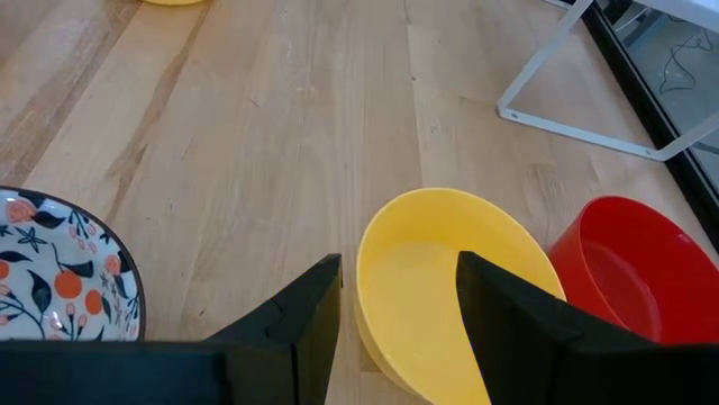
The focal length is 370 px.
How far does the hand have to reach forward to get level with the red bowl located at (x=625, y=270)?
Looks like 15.4 cm.
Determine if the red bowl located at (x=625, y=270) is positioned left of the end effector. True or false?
False.
